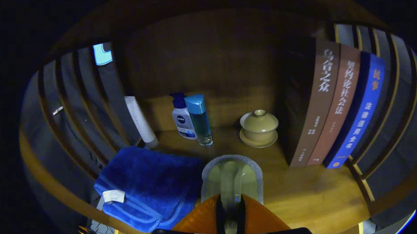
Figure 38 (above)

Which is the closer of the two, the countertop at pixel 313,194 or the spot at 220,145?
Closer: the countertop at pixel 313,194
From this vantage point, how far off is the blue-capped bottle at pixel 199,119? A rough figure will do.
Estimated at 11 in.
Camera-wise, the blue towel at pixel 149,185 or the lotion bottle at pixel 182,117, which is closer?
The blue towel is closest.
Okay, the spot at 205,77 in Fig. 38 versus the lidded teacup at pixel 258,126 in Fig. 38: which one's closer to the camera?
The lidded teacup at pixel 258,126 in Fig. 38 is nearer the lens.
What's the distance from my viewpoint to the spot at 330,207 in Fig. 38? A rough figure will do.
Close to 5 in.
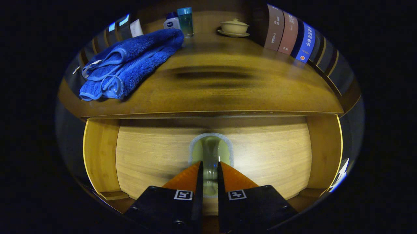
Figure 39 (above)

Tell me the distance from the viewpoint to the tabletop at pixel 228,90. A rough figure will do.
I'd say 3 in.
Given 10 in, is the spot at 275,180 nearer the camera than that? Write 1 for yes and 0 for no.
1
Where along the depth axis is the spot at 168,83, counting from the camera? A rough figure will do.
That's 3 in.
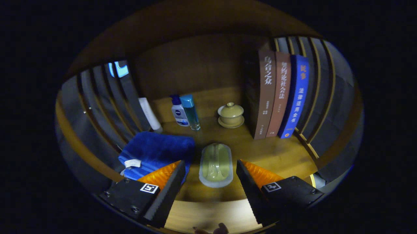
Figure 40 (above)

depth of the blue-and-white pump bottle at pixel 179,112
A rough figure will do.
Approximately 13 in.
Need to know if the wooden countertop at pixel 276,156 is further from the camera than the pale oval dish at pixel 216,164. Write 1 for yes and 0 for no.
1
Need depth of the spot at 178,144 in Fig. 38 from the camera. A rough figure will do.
14 in or so.
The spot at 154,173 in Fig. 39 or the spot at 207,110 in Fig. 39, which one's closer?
The closer one is the spot at 207,110 in Fig. 39.
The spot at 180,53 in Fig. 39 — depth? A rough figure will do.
Roughly 5 in.
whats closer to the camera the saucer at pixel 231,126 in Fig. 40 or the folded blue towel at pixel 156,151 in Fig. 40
Should be the folded blue towel.
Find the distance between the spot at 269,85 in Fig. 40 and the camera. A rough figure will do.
It's roughly 7 in from the lens.
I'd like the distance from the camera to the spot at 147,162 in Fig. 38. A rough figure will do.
Roughly 9 in from the viewpoint.
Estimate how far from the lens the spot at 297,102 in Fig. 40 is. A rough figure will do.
That's 7 in.
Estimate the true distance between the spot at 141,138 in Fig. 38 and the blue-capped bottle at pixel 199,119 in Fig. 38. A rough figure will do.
Roughly 8 in.
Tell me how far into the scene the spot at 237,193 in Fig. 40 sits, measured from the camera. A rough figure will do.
6 in, roughly.
